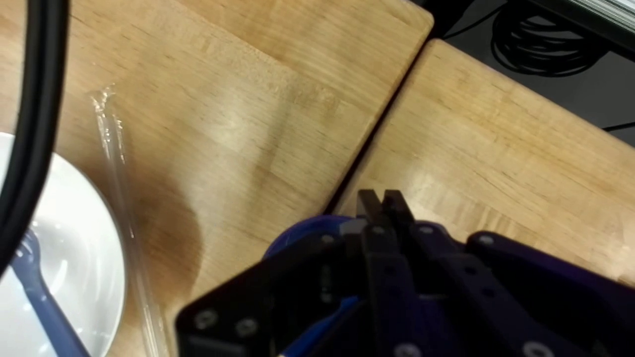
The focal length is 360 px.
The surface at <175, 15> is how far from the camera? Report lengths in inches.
Approximately 11.3 inches

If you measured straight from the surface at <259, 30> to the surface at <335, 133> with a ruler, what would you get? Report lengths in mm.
Approximately 102 millimetres

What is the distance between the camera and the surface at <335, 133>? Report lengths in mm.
Approximately 288 millimetres

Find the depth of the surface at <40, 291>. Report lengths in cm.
Approximately 23.1 centimetres

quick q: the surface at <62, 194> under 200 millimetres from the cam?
No

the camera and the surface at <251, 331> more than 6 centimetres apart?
Yes

